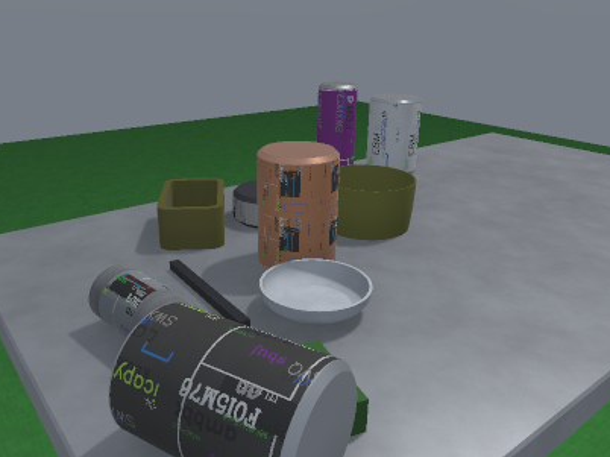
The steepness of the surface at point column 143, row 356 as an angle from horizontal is 42°.
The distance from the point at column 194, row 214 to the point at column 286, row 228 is 11cm.
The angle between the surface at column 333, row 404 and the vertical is 0°.
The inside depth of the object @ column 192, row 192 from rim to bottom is 4cm.
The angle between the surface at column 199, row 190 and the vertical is 0°.
